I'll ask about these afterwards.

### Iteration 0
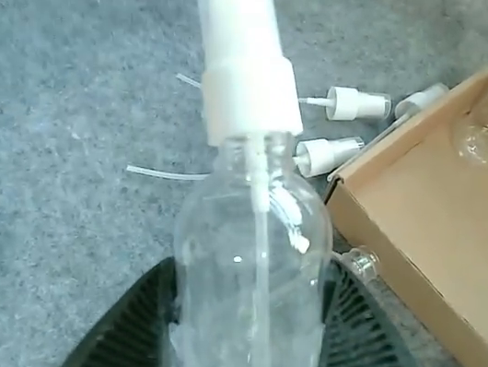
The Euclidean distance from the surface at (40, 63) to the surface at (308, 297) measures 26.8 cm.
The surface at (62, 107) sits 28.3 cm from the camera.
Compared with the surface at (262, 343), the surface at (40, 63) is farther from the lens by 17.6 cm.
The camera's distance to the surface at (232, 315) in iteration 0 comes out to 12.2 cm.
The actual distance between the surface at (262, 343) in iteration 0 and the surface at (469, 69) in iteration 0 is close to 30.5 cm.

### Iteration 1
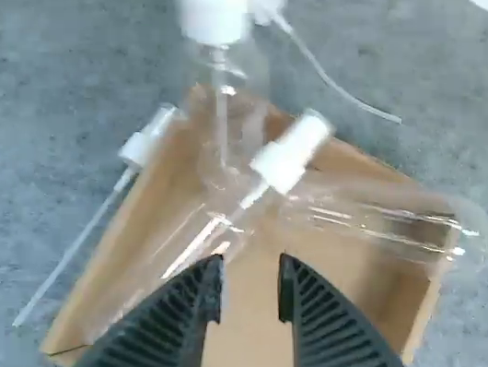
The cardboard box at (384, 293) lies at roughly 23.4 cm from the camera.
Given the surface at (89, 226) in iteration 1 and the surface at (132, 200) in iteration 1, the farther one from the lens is the surface at (89, 226) in iteration 1.
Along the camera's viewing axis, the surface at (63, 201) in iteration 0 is 25.0 cm out.
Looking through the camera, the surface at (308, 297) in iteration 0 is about 12.1 cm away.
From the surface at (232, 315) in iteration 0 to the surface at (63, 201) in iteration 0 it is 16.6 cm.
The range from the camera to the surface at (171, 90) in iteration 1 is 25.9 cm.
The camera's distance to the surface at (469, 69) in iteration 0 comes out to 33.0 cm.
